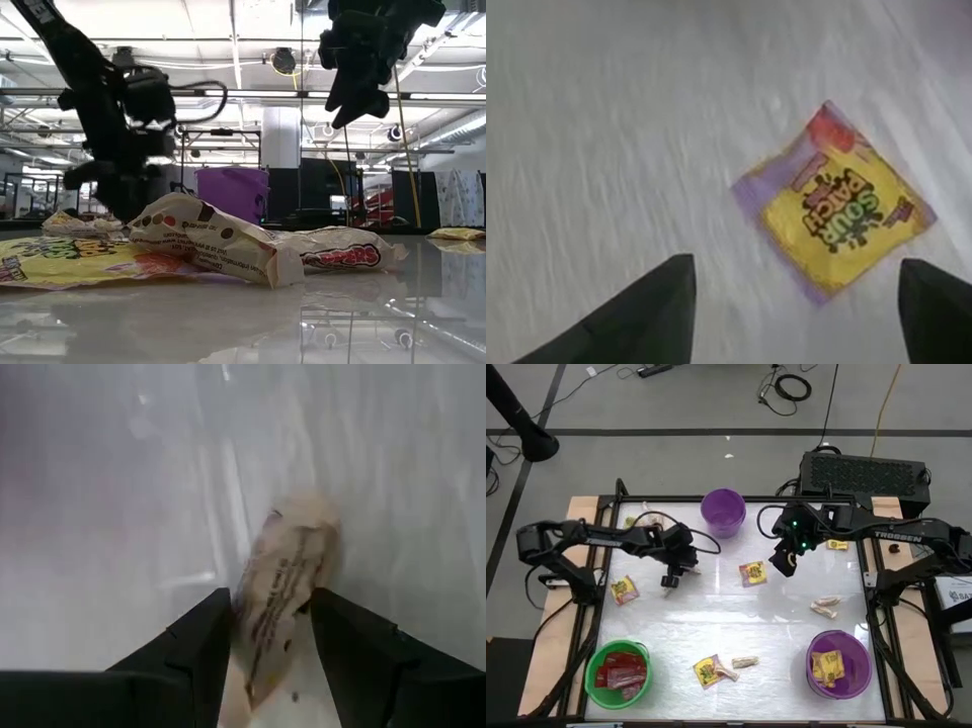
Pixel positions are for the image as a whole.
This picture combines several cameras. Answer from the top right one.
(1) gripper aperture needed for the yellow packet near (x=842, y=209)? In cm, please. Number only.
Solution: 7.3
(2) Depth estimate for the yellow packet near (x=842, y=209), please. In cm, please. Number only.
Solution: 26.8
